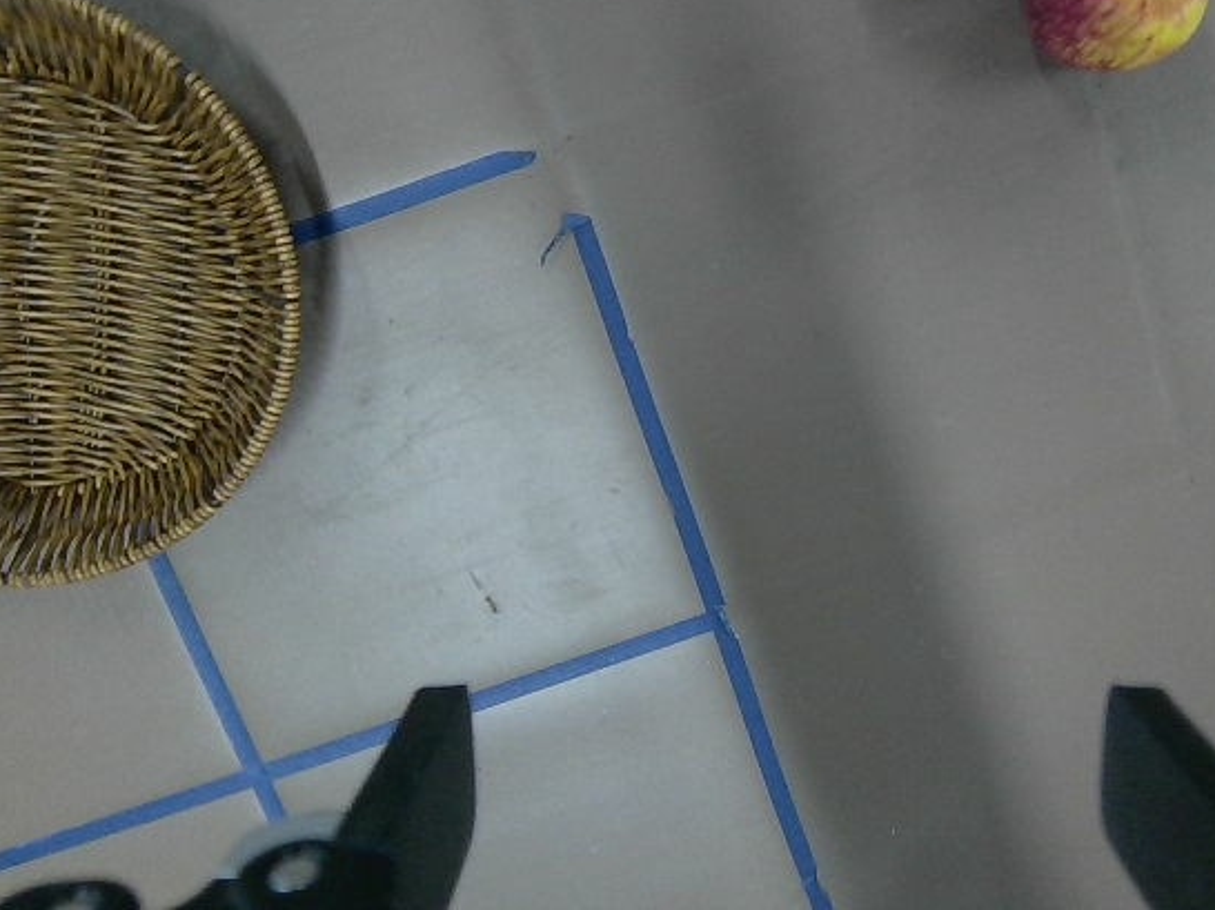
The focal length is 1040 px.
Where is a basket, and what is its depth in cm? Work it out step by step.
Pixel: (127, 243)
Edges: (131, 25), (131, 564)
Size in the image = 564 - 25 = 539 px
Actual size ≈ 21.6 cm
Distance from the camera = focal length · actual size / size in the image = 1040 · 21.6 / 539 = 41.7 cm
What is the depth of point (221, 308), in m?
0.444
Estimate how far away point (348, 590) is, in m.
0.479
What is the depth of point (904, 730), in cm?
50.9
